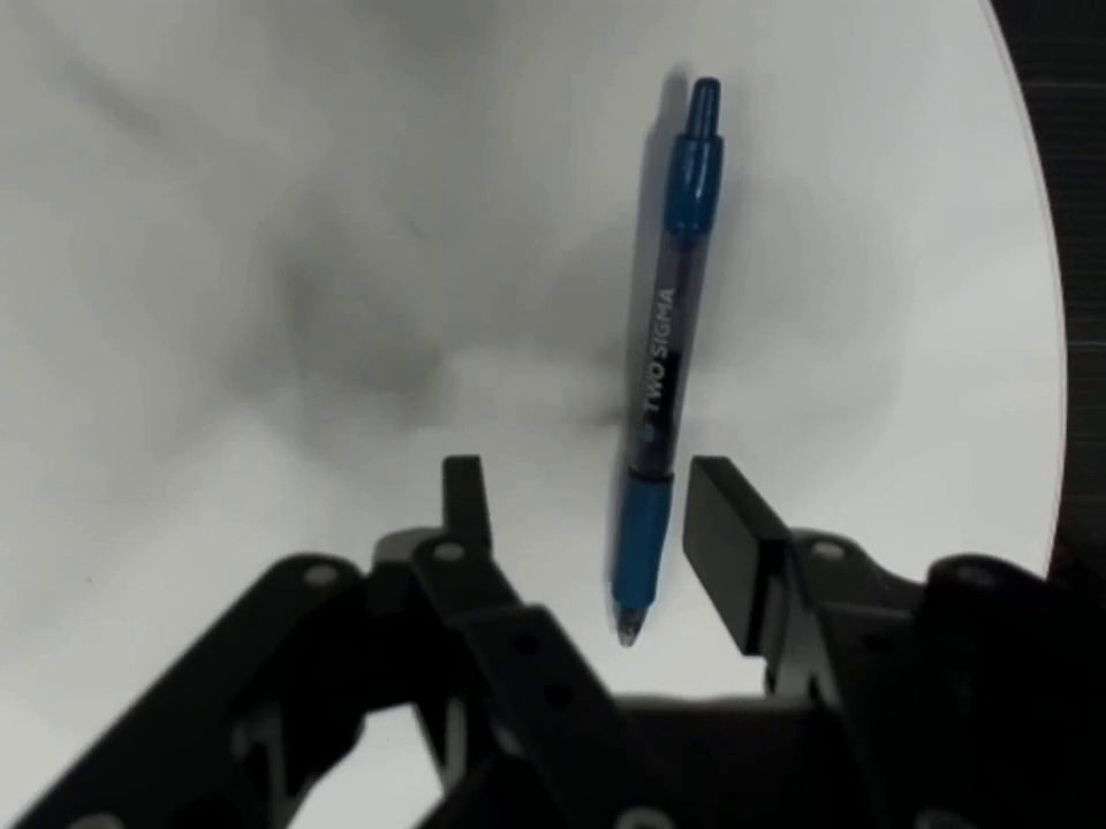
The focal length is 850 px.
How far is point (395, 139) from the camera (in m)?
0.178
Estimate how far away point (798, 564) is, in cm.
12.3
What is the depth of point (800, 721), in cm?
9.4
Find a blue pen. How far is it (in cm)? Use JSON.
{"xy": [692, 185], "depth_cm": 18.1}
